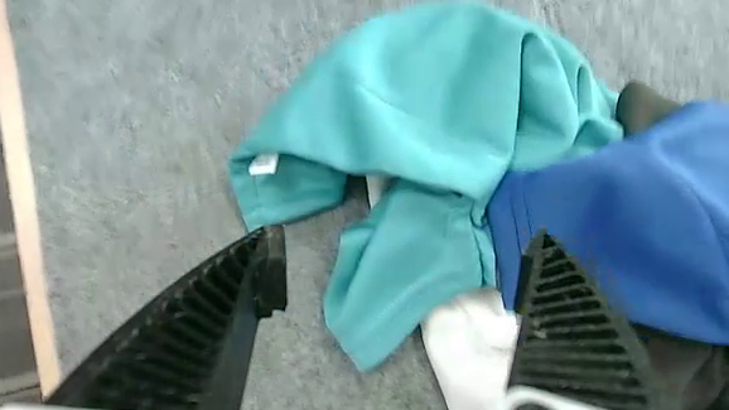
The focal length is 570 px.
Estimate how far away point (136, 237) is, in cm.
30.1
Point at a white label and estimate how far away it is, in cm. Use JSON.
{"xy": [265, 165], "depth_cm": 29.2}
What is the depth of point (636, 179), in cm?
24.6
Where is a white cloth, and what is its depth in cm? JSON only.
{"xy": [469, 333], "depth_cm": 29.6}
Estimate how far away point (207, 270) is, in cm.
11.3
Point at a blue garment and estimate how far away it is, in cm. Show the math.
Location: (442, 96)
Edges: (337, 40), (490, 235)
Apparent size = √((490 - 337)² + (235 - 40)²) = 248 px
Real size ≈ 11.9 cm
Distance from the camera = focal length · real size / apparent size = 570 · 11.9 / 248 = 27.4 cm
